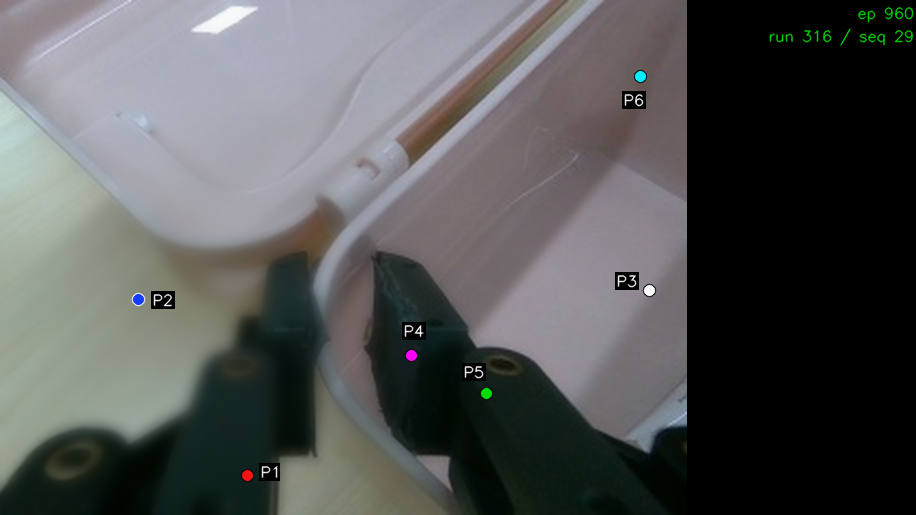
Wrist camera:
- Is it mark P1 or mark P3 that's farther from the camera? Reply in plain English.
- The more distant is mark P3.
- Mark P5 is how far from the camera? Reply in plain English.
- That's 67 mm.
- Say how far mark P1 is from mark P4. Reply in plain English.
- That's roughly 39 mm.
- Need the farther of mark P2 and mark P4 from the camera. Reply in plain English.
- I'd go with mark P2.
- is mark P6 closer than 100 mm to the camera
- no
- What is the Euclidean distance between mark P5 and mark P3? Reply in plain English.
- 202 mm or so.
